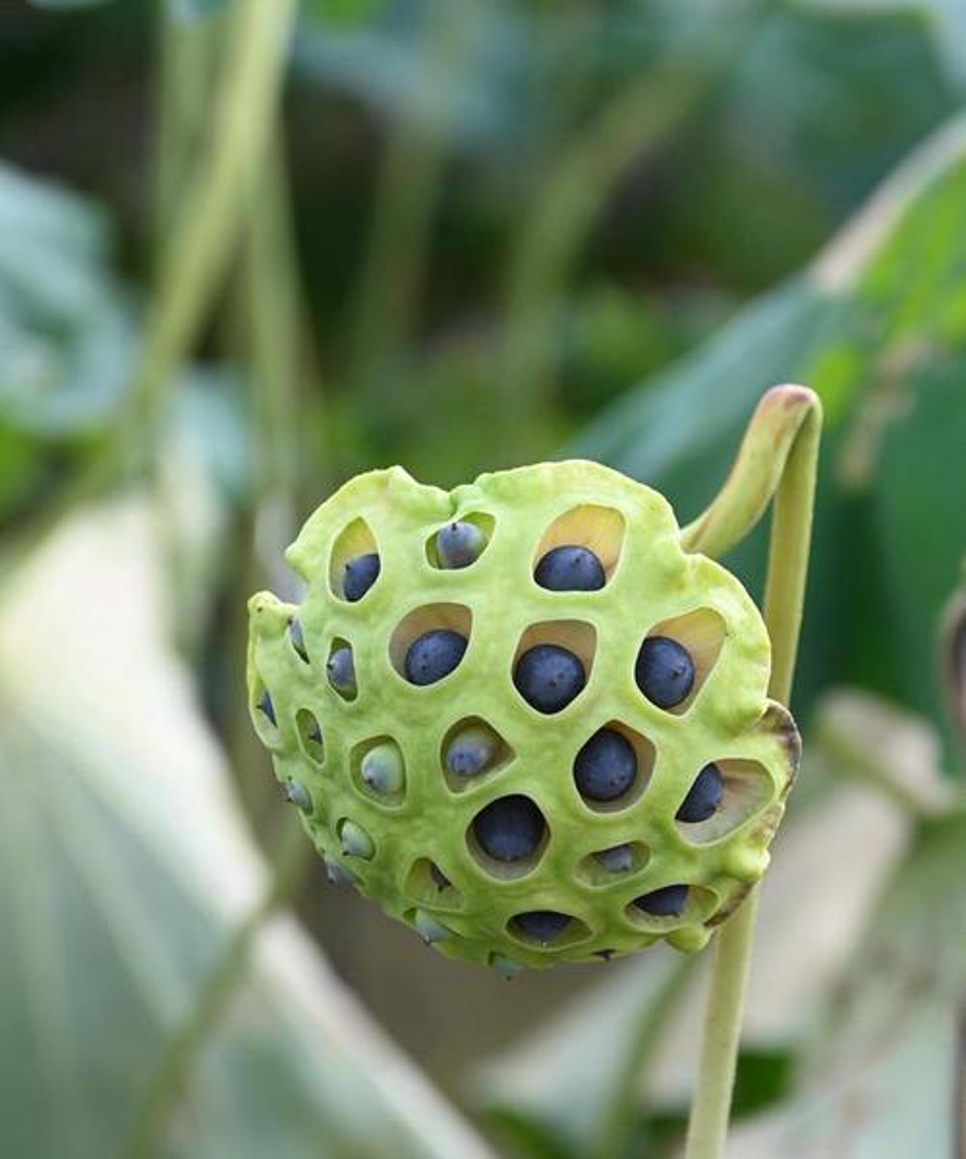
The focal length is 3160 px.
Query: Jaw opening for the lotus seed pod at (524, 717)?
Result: ~4.0 inches
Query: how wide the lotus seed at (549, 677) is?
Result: ~0.5 inches
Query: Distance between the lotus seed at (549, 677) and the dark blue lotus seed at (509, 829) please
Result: ~1.1 inches
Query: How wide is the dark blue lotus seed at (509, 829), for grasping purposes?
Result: ~0.5 inches
